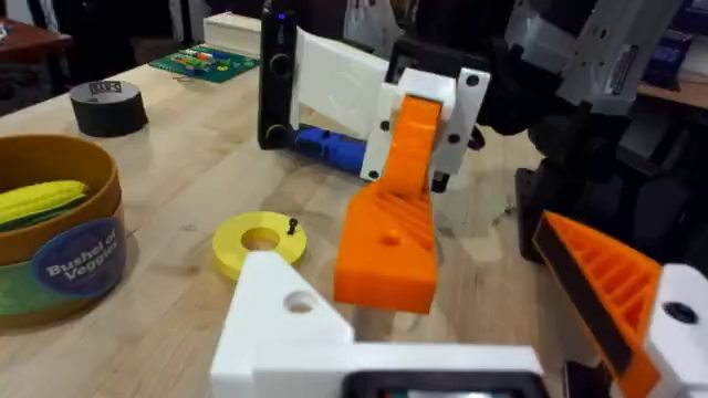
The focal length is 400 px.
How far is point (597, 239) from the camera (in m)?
0.178
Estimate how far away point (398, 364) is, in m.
0.096
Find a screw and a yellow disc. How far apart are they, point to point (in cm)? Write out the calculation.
Screw: pixel (293, 226), depth ≈ 39.8 cm
Yellow disc: pixel (260, 240), depth ≈ 40.4 cm
Offset in the image plane ≈ 3.7 cm
Depth offset = 40.4 - 39.8 = 0.6 cm
Straight-line distance = √(offset in the image plane² + depth offset²) = √(3.7² + 0.6²) = 3.7 cm
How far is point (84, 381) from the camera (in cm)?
27.5
